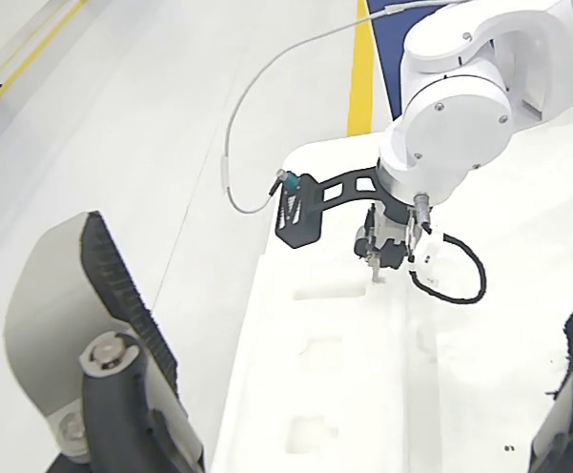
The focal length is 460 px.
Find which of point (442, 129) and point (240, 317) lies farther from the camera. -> It would be point (240, 317).
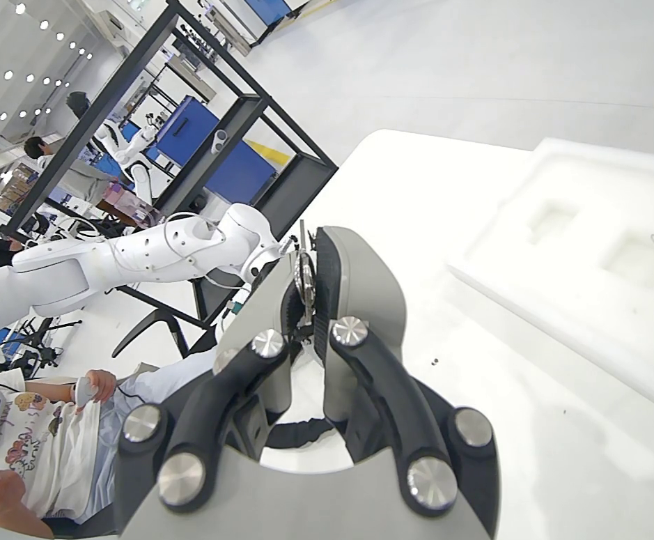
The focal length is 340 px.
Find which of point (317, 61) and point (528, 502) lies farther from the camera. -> It would be point (317, 61).
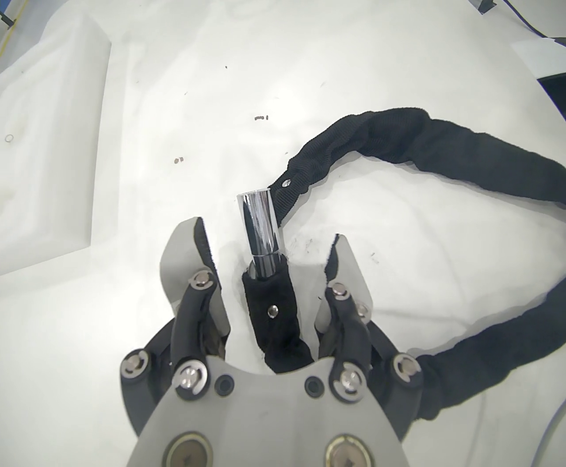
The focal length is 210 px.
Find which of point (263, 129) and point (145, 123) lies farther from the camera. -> It would be point (145, 123).
